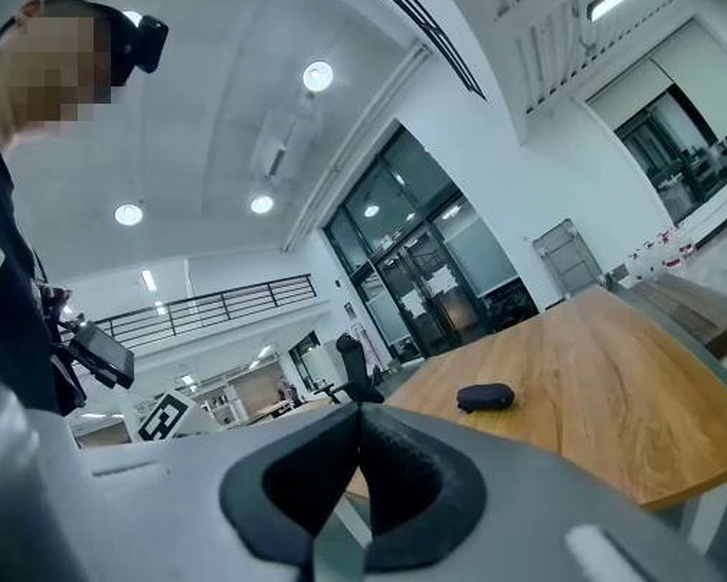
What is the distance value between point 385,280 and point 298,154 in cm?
315.7

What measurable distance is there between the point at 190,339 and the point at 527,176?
5.92 metres

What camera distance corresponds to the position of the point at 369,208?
458.7 centimetres

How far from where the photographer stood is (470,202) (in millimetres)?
2965

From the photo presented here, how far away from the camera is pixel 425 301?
4149mm

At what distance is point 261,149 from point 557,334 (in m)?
4.64

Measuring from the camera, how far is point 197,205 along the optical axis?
11.604 feet

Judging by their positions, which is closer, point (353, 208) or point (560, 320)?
point (560, 320)

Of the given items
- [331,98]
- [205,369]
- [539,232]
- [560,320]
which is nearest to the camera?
[560,320]

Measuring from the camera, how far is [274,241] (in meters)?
5.50

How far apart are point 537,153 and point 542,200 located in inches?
25.10

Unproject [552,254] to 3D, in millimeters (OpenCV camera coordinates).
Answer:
(2464, -499, 2299)

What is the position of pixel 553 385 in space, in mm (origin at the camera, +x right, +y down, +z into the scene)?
(399, 195, 345)

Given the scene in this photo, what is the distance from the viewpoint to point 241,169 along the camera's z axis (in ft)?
11.75

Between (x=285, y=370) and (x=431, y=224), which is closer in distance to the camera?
(x=431, y=224)

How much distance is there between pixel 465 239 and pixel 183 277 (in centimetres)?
564.9

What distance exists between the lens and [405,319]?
14.802ft

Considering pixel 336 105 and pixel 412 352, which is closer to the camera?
pixel 336 105

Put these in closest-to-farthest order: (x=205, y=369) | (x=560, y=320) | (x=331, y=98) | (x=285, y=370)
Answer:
(x=560, y=320), (x=331, y=98), (x=205, y=369), (x=285, y=370)

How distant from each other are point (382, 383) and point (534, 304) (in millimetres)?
3182

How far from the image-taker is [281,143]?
127.43 inches

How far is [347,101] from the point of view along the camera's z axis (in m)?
3.18

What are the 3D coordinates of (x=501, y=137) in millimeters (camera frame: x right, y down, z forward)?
(1893, -2130, 2343)
